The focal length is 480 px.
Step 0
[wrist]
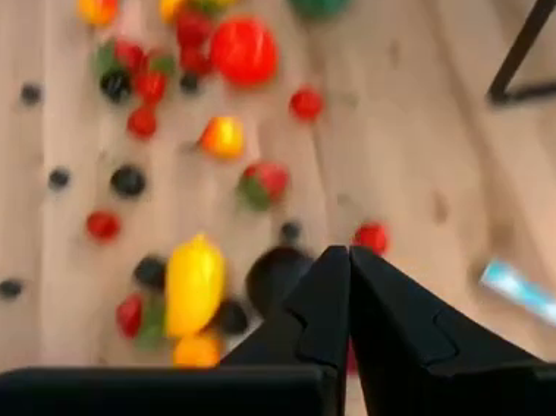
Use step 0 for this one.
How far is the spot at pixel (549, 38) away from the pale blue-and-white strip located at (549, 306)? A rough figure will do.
Roughly 23 cm.
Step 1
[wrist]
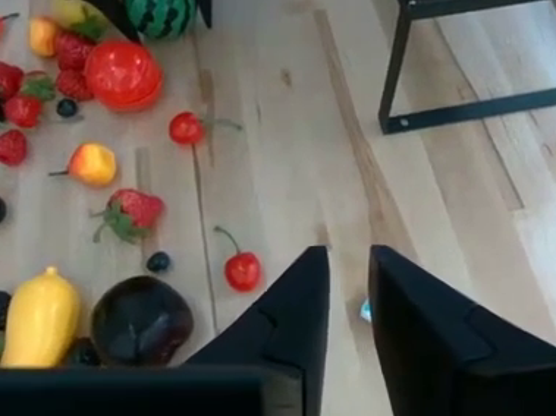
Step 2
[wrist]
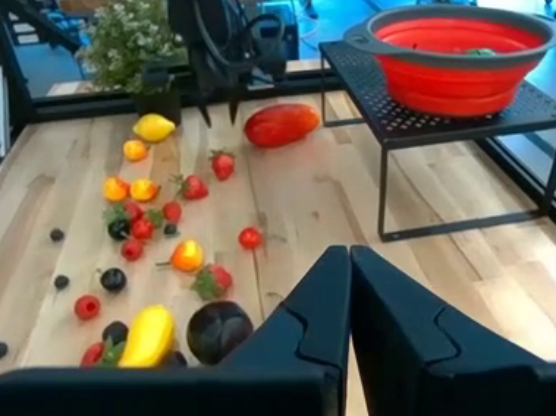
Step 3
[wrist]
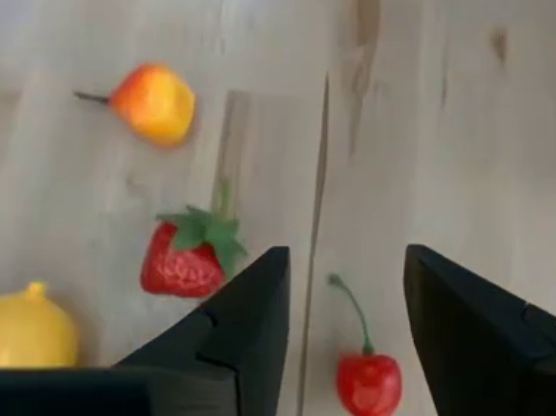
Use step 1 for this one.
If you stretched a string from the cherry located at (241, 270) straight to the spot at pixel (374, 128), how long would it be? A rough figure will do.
Roughly 15 cm.
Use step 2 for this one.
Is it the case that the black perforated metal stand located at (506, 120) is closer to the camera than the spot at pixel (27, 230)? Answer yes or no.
Yes.
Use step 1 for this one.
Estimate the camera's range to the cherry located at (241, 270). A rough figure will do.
Roughly 31 cm.
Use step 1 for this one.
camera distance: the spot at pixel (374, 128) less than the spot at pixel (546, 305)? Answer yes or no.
No.
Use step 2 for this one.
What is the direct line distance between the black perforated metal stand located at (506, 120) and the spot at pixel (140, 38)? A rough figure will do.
Roughly 50 cm.
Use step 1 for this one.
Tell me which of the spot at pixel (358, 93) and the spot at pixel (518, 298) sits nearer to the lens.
The spot at pixel (518, 298).
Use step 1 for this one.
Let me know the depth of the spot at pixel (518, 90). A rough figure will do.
Roughly 37 cm.
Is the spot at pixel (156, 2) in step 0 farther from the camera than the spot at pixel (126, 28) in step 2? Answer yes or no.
No.
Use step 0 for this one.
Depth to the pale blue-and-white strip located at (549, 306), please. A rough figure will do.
Roughly 31 cm.
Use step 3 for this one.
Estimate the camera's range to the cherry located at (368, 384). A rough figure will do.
Roughly 17 cm.
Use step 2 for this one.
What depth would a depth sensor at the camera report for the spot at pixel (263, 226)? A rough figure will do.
Roughly 58 cm.
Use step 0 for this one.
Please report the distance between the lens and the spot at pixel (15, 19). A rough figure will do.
Roughly 45 cm.
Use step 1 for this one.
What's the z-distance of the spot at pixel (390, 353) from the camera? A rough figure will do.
Roughly 9 cm.
